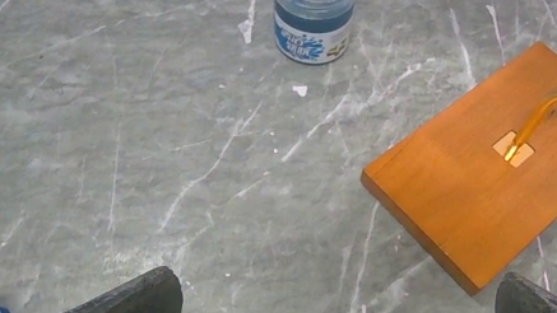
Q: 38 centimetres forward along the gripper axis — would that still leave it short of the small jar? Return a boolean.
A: False
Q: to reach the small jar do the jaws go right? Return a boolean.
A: False
